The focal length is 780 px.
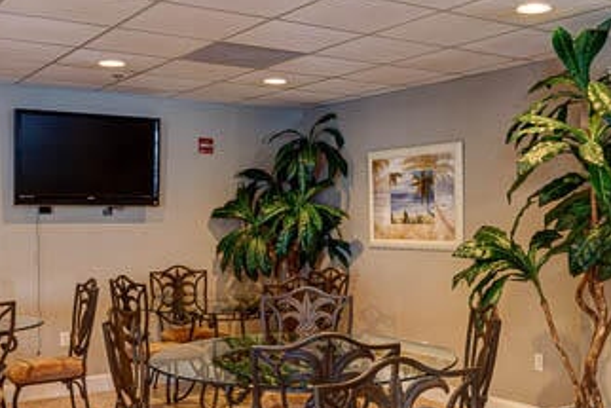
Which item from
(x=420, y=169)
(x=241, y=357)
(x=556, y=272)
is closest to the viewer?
(x=241, y=357)

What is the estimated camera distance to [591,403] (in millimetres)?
3984

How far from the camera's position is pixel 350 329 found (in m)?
6.52

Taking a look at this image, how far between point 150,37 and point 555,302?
3.00 meters

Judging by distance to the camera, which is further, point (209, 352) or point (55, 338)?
point (55, 338)

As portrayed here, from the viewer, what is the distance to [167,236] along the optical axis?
6846 mm

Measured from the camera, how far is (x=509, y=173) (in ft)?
17.5

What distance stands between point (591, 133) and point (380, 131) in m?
2.85

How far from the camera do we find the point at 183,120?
6.93 m

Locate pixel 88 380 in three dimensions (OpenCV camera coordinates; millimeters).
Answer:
(-1761, 1438, 6390)

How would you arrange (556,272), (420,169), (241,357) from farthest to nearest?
(420,169)
(556,272)
(241,357)

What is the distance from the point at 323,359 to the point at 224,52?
2620mm

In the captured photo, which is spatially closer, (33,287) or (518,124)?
(518,124)

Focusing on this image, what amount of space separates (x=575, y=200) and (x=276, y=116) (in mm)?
3818

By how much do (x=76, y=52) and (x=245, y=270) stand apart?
99.0 inches

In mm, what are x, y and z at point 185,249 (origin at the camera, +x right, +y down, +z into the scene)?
(-1058, 406, 6933)

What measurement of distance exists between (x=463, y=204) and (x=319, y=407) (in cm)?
352

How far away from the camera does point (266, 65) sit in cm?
529

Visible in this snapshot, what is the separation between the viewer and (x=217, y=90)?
635 cm

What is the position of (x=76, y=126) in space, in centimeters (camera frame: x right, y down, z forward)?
(-181, -61, 631)

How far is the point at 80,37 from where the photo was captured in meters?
4.48

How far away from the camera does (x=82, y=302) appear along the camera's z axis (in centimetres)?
553

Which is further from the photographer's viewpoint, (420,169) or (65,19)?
(420,169)
